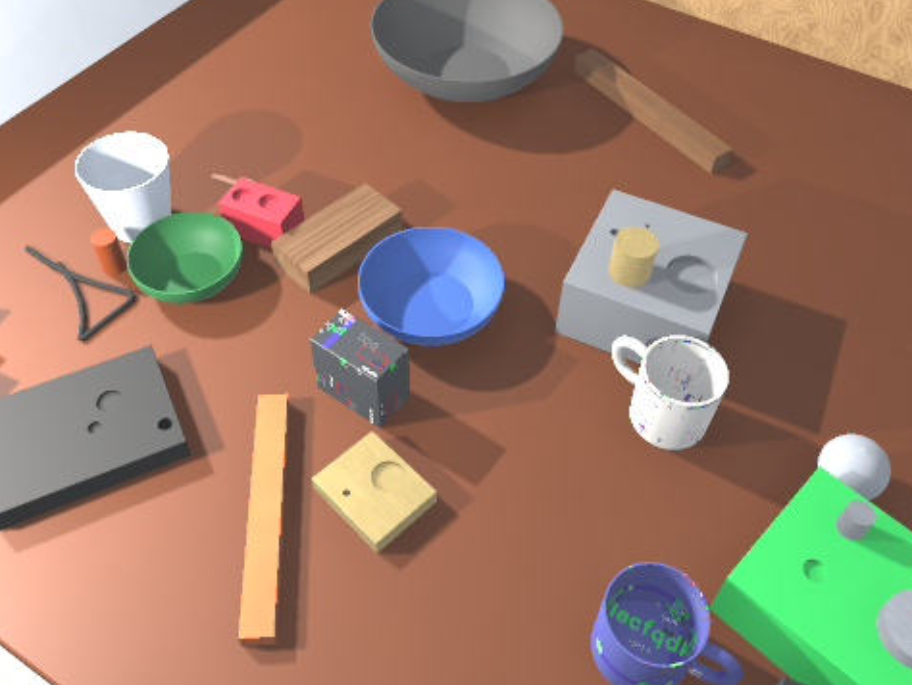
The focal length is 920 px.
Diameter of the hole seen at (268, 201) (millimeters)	21
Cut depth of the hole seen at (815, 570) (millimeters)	4
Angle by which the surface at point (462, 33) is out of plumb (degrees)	54
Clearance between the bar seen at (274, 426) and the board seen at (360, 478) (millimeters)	24
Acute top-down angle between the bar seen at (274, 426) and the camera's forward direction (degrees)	6
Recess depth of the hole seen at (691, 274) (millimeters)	8
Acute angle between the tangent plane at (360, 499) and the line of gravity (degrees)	89
